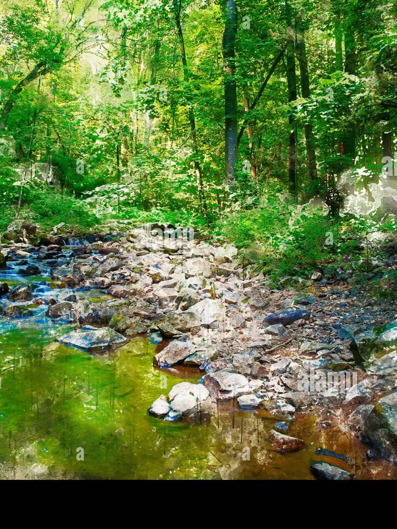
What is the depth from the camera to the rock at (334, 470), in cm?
282.8
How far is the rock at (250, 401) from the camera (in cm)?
390.4
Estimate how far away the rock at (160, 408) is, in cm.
384.4
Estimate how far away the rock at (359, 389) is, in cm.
374.2
